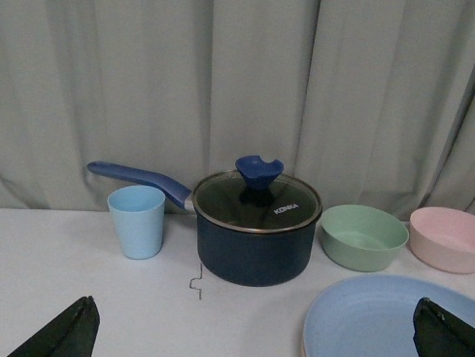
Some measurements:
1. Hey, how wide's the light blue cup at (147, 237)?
0.064 meters wide.
